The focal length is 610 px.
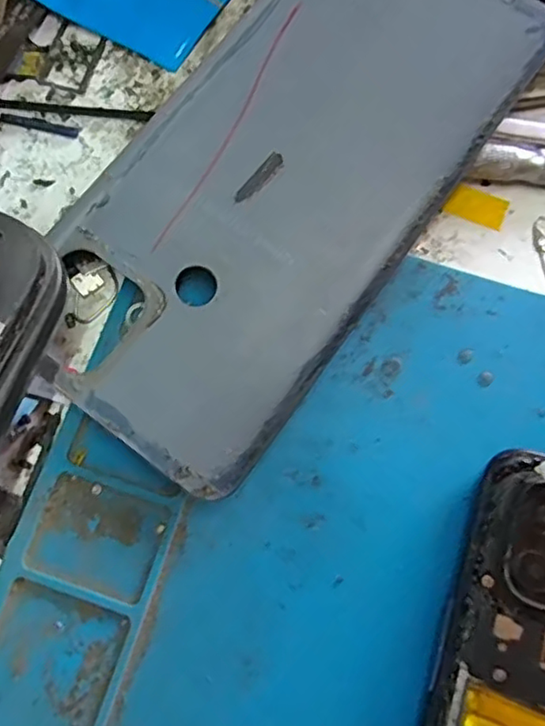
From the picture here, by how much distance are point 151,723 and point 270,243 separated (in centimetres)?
10.8

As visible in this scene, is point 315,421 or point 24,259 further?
point 315,421

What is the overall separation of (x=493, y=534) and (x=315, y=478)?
40 millimetres

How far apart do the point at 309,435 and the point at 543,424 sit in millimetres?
56

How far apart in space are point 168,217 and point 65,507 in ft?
0.238

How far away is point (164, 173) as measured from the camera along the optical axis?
15.0 cm

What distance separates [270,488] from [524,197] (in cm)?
10.5

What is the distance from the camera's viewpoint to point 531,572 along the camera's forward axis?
131mm

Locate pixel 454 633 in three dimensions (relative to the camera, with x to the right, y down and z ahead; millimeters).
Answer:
(37, 56, 130)

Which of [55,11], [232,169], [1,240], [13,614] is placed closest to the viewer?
[1,240]

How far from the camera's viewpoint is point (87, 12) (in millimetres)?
174

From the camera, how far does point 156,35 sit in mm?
174

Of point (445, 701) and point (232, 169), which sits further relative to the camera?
point (232, 169)

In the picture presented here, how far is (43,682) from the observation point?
0.128m

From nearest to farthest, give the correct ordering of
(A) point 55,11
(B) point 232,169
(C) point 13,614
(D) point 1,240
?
(D) point 1,240, (C) point 13,614, (B) point 232,169, (A) point 55,11

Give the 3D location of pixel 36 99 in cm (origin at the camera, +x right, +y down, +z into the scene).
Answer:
(-6.7, -7.5, 16.7)

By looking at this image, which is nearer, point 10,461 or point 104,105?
point 10,461

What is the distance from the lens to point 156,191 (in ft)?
0.490

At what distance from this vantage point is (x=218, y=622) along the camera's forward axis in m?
0.133

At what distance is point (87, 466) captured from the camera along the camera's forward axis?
0.458 feet

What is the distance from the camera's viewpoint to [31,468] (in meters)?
0.140

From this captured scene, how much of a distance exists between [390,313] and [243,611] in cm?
7.8

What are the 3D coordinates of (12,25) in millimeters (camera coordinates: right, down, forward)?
(-77, -99, 171)
